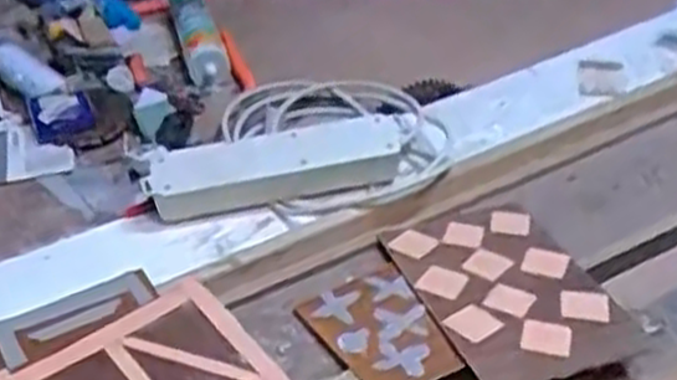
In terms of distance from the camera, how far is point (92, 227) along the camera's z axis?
2.762 feet

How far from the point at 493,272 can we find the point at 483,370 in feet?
0.372

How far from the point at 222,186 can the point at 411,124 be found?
19.4cm

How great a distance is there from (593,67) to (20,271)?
64.3 centimetres

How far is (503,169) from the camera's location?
863mm

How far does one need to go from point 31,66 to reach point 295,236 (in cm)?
44.7

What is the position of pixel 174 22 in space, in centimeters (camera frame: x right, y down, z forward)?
(-20.2, -20.7, 112.3)

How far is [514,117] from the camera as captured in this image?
97.7cm

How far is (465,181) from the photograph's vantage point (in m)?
0.840

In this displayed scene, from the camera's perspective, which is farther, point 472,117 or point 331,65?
point 331,65

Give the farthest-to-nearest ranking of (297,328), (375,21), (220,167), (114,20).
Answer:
(375,21)
(114,20)
(220,167)
(297,328)

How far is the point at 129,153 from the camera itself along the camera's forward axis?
0.935 m

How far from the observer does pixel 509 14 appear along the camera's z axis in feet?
4.268

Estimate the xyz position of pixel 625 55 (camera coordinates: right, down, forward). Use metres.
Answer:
(0.314, -0.149, 1.066)

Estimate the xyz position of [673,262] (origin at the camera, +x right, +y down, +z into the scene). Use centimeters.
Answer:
(26.7, 5.8, 78.5)

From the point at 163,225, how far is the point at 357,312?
0.217 meters

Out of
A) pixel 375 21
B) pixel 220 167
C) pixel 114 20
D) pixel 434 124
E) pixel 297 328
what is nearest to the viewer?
pixel 297 328

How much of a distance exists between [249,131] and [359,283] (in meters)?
0.250

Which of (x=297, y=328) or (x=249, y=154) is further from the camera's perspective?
(x=249, y=154)

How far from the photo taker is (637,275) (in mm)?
775

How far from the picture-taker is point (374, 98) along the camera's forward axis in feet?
3.177

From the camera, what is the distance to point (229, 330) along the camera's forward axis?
67.2 centimetres

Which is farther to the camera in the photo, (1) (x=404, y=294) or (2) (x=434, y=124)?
(2) (x=434, y=124)
